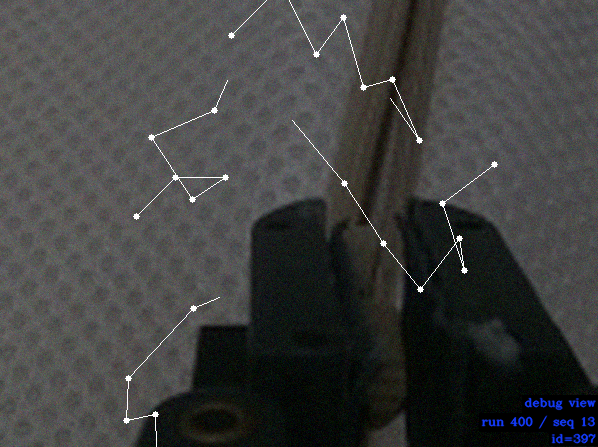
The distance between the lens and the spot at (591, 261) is 156 millimetres.
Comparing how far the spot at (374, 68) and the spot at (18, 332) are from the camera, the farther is the spot at (374, 68).
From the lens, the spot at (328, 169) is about 155 millimetres away.
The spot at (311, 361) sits 78 millimetres from the camera.
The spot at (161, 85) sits 166 millimetres from the camera.
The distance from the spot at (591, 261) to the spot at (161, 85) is 83 millimetres.
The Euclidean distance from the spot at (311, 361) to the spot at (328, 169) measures 79 millimetres.
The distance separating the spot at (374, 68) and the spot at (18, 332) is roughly 77 millimetres.
